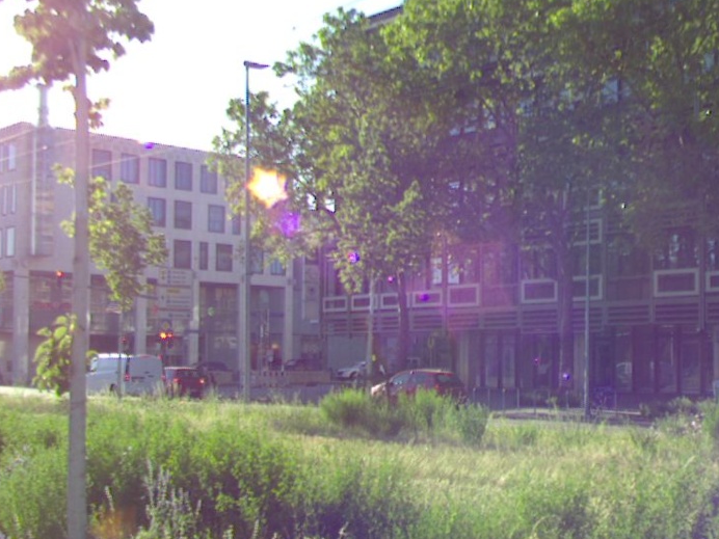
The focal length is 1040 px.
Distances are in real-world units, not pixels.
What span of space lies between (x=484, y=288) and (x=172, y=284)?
57.5ft

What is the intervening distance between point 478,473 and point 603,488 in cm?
205

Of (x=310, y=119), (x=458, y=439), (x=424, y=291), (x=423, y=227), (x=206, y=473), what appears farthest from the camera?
(x=424, y=291)

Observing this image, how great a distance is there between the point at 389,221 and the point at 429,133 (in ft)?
58.1

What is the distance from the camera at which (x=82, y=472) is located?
24.9 feet

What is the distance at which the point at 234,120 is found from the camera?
1955 inches

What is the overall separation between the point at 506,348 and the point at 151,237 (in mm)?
29726

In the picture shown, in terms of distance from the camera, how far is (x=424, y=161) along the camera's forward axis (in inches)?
1484

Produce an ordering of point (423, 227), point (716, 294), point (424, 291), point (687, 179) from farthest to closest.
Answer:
point (424, 291), point (716, 294), point (687, 179), point (423, 227)

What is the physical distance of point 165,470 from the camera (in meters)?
7.80

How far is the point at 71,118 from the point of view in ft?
20.8

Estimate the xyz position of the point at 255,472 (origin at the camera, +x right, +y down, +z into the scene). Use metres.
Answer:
(-0.71, 1.37, 7.30)

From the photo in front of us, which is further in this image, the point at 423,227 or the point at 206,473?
the point at 423,227

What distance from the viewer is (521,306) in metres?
48.8

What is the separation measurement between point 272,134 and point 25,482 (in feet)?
133

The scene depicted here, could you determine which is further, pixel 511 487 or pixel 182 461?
pixel 511 487

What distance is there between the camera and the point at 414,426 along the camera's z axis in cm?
1723

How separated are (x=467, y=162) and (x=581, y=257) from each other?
6.29 meters

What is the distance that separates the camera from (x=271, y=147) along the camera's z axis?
152 ft

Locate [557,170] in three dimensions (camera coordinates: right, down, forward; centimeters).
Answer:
(759, -367, 3923)

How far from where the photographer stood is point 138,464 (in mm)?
7924

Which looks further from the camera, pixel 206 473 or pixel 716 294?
pixel 716 294

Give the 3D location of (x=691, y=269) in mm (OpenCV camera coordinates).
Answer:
(14247, -46, 43144)
